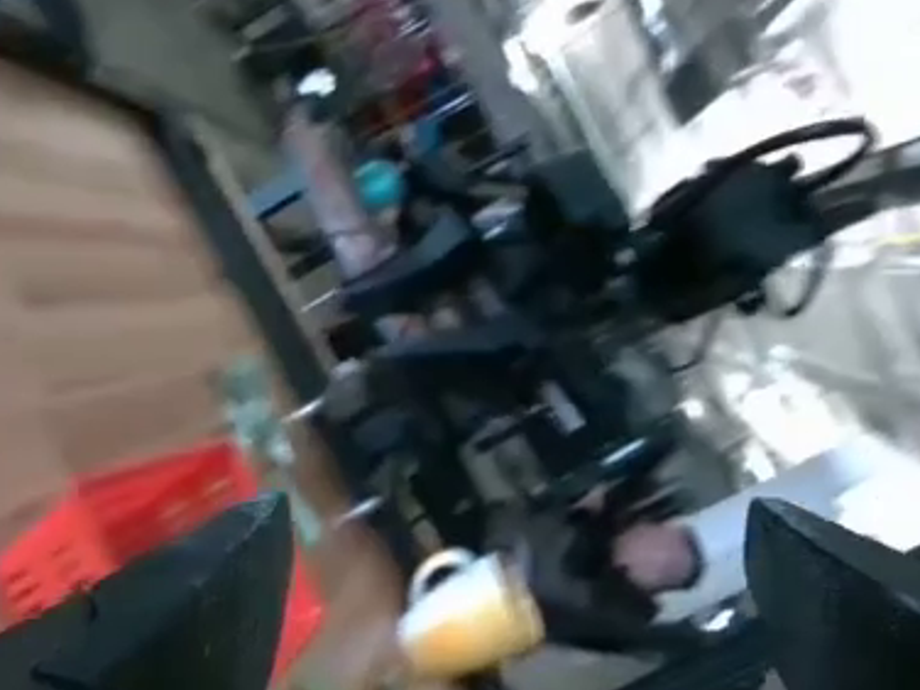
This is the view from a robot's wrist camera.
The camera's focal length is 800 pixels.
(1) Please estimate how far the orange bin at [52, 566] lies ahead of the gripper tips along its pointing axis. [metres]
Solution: 0.161
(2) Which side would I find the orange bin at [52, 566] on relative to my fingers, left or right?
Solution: left
